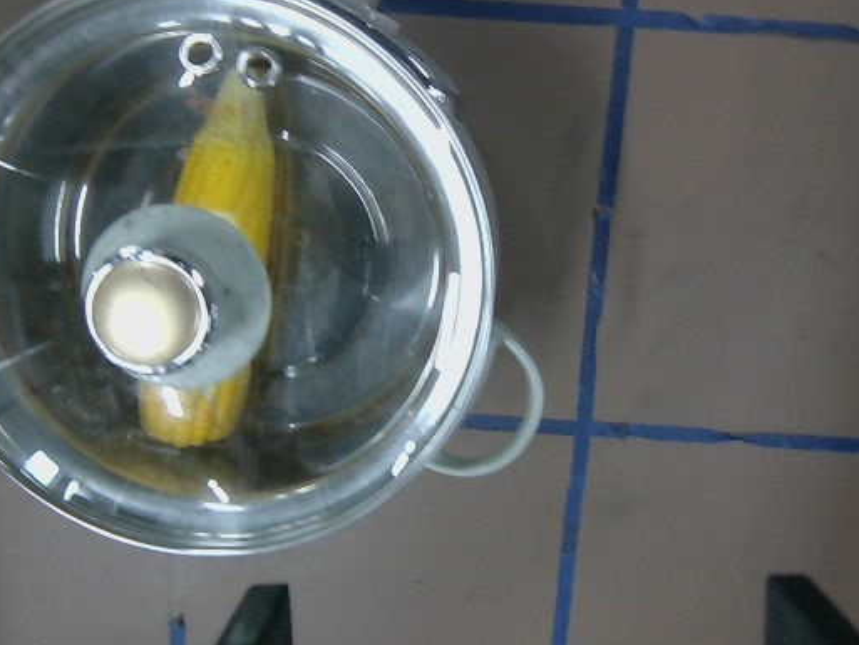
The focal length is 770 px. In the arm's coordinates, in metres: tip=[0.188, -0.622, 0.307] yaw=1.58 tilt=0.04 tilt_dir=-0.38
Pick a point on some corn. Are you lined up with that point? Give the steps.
Corn: at (226, 163)
Going straight down, the gripper lands at: (495, 344)
Gap right in the image ≈ -0.126 m
Gap up in the image ≈ 0.105 m
Image right, in the arm's axes = (cos(yaw), sin(yaw)) = (cos(1.58), sin(1.58)) = (-0.009, 1.000)
Image up, in the arm's axes = (-sin(yaw), cos(yaw)) = (-1.000, -0.009)
Move = gap right × image right + gap up × image up = -0.126 × (-0.009, 1.000) + 0.105 × (-1.000, -0.009) = (-0.104, -0.127) m
Target = tip + move = (0.188, -0.622) + (-0.104, -0.127) = (0.084, -0.749) m
Length of the move = √((-0.104)² + (-0.127)²) = 0.164 m
Lined up (within 0.02 m)? 0.164 ≥ 0.02, so no
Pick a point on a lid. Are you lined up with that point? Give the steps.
Lid: at (344, 247)
Going straight down, the gripper lands at: (495, 344)
Gap right in the image ≈ -0.081 m
Gap up in the image ≈ 0.063 m
Image right, in the arm's axes = (cos(yaw), sin(yaw)) = (cos(1.58), sin(1.58)) = (-0.009, 1.000)
Image up, in the arm's axes = (-sin(yaw), cos(yaw)) = (-1.000, -0.009)
Move = gap right × image right + gap up × image up = -0.081 × (-0.009, 1.000) + 0.063 × (-1.000, -0.009) = (-0.062, -0.082) m
Target = tip + move = (0.188, -0.622) + (-0.062, -0.082) = (0.126, -0.704) m
Length of the move = √((-0.062)² + (-0.082)²) = 0.103 m
Lined up (within 0.02 m)? 0.103 ≥ 0.02, so no
